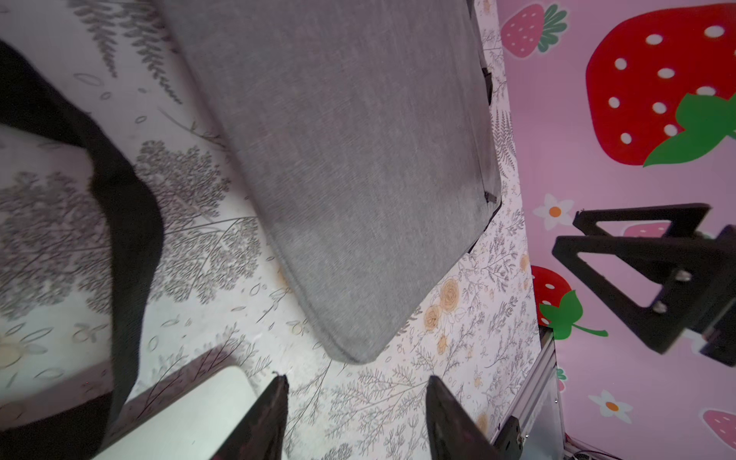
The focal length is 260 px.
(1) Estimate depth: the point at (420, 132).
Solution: 217 mm
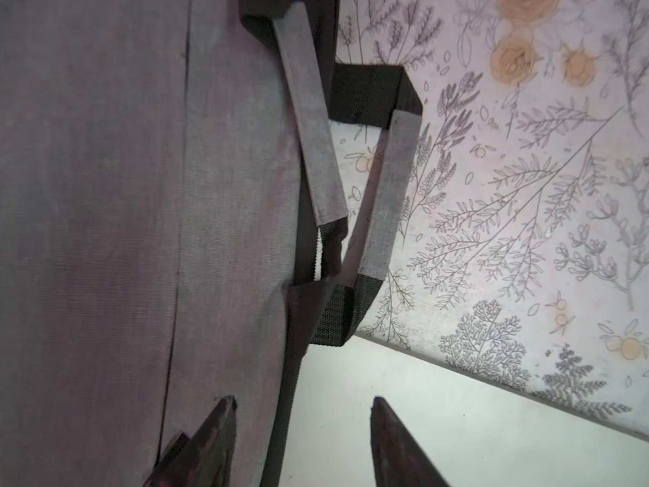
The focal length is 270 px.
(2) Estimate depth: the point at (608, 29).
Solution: 185 mm
